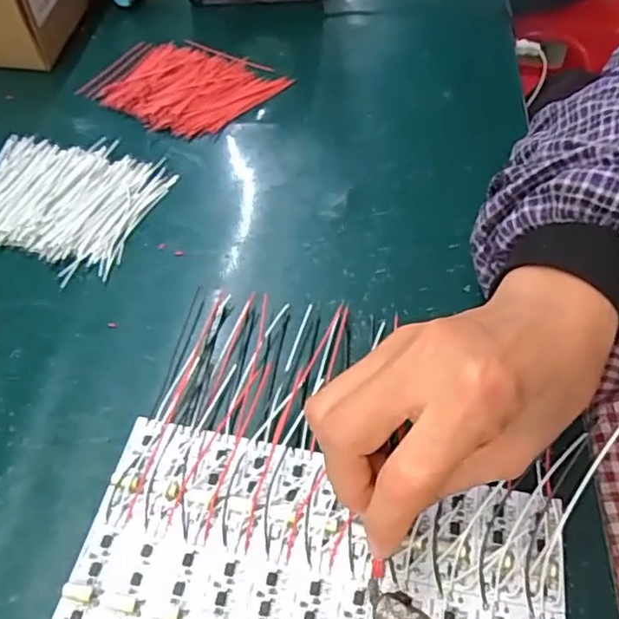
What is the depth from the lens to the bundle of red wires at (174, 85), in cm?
45.5
